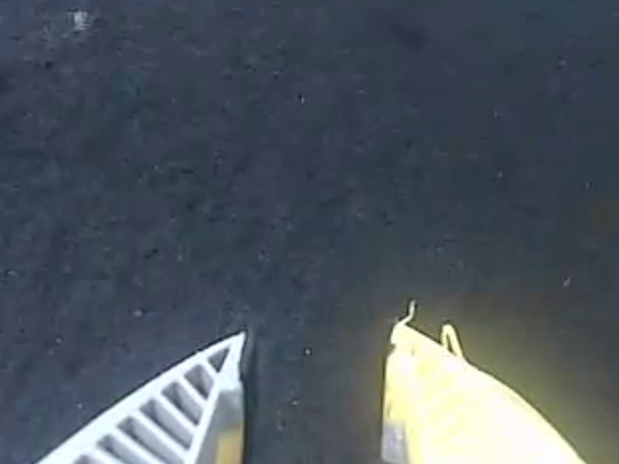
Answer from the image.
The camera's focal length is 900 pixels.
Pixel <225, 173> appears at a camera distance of 24.4 centimeters.
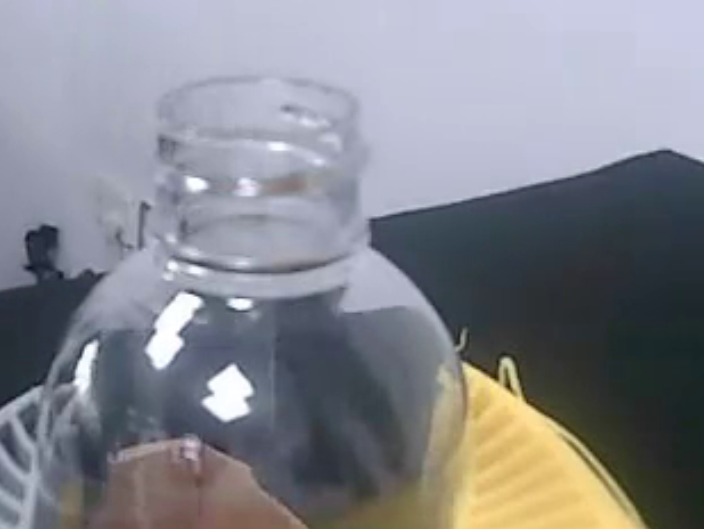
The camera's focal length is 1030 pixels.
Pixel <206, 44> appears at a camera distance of 135.4 centimeters.
